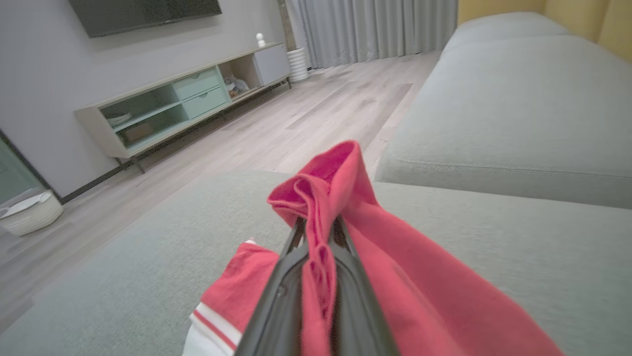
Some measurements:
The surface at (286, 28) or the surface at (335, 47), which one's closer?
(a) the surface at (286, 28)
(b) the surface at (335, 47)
a

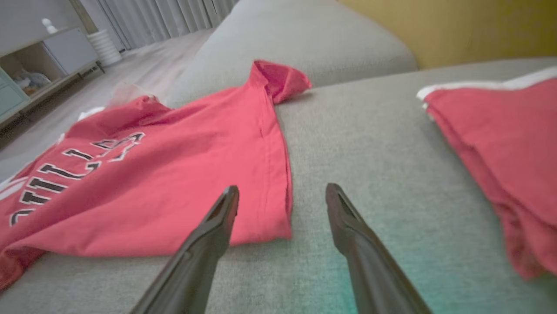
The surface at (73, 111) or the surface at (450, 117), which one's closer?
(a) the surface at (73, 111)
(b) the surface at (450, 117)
b

